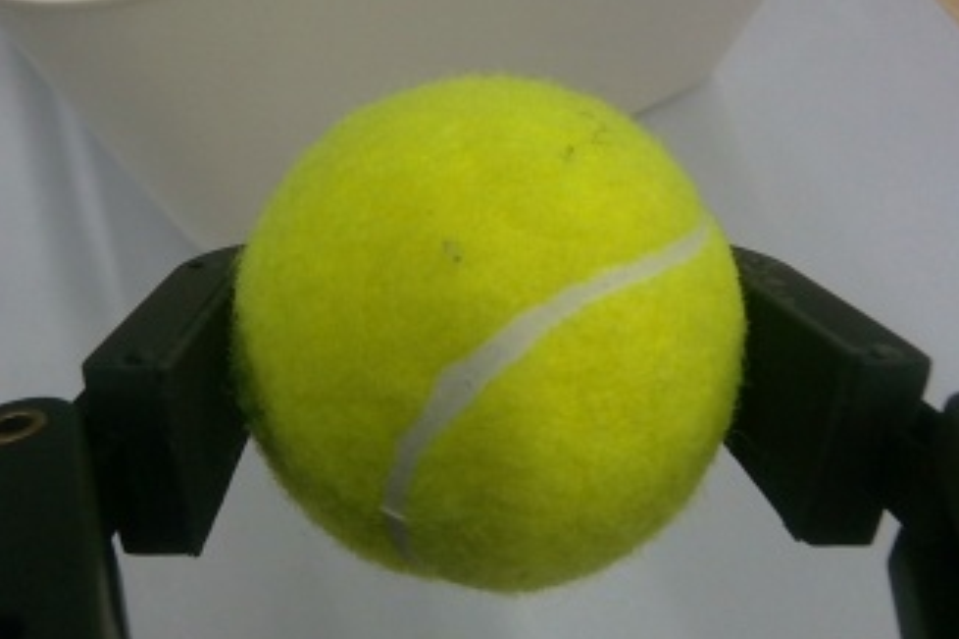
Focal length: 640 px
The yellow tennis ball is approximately 6.3 centimeters in width.
